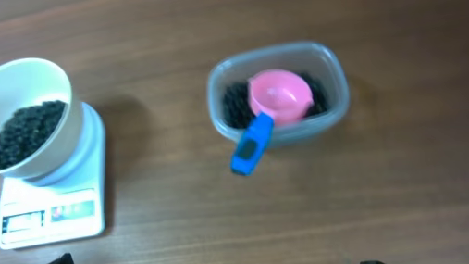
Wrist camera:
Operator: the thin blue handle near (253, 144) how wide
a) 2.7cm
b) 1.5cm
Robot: a) 2.7cm
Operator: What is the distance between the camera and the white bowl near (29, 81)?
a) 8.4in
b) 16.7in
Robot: b) 16.7in
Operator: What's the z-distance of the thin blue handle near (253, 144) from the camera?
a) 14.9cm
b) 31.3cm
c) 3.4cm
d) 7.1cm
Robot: b) 31.3cm
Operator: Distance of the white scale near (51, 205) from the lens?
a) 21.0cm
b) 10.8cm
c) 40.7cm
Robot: c) 40.7cm
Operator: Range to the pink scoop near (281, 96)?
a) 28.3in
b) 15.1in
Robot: b) 15.1in
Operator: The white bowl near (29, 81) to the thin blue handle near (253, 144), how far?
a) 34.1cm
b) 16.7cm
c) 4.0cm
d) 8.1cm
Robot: a) 34.1cm
